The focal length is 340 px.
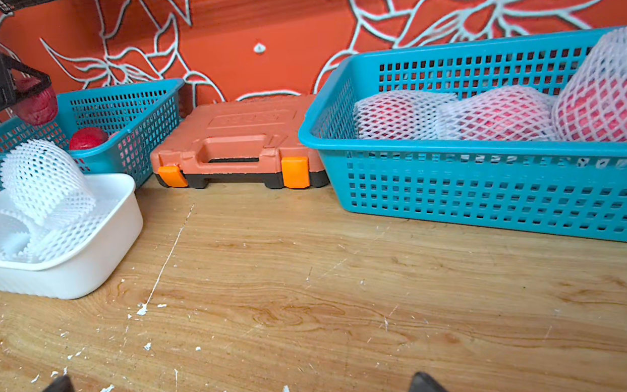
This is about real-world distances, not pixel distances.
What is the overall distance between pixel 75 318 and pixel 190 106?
0.438m

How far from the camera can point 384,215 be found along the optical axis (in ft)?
1.321

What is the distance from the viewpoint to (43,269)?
293 mm

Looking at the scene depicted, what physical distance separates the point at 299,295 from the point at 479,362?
0.475 ft

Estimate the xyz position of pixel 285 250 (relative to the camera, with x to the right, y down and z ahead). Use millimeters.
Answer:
(-34, 56, 379)

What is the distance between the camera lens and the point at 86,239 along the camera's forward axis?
1.062ft

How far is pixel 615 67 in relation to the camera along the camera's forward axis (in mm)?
381

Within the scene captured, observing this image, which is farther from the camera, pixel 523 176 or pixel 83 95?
pixel 83 95

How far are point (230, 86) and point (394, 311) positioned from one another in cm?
47.0

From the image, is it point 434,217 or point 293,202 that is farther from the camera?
point 293,202

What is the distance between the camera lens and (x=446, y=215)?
0.381m

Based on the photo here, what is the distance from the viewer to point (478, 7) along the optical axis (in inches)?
19.70

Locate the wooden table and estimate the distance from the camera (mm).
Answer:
(346, 313), 313 mm

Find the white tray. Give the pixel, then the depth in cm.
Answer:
(105, 271), 34.8 cm

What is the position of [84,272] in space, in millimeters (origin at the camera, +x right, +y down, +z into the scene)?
(-246, 77, 323)

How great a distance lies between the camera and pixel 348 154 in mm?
351

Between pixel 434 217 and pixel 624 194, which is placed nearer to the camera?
pixel 624 194

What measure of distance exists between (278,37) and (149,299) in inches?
16.92

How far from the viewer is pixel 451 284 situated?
13.09 inches
